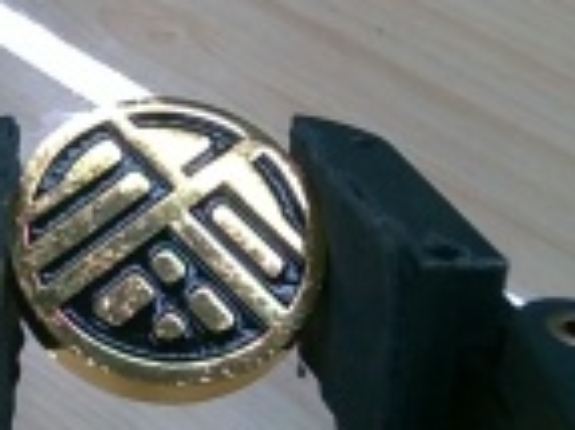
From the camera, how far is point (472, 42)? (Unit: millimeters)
Roughly 323 mm.

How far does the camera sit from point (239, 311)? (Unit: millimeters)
Roughly 87 mm.

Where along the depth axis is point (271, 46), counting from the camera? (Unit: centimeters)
Roughly 30.0 cm.

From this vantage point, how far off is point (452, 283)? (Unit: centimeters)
Roughly 7.6 cm.

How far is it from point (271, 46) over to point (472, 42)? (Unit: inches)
Roughly 2.8 in.

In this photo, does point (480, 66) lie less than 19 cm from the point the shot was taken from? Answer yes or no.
No.

